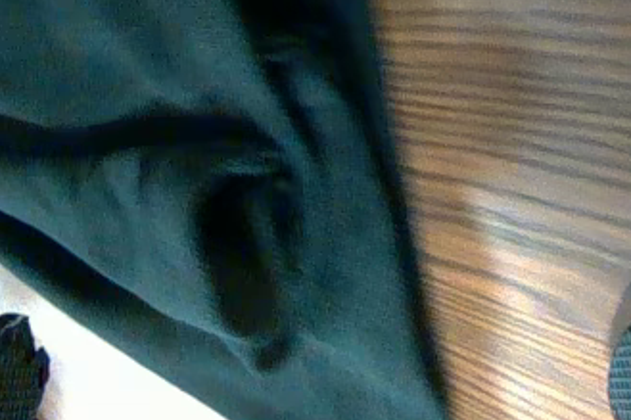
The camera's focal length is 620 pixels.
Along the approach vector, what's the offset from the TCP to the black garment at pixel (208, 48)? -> ~54 millimetres
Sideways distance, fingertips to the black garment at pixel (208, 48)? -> Left: 26 millimetres
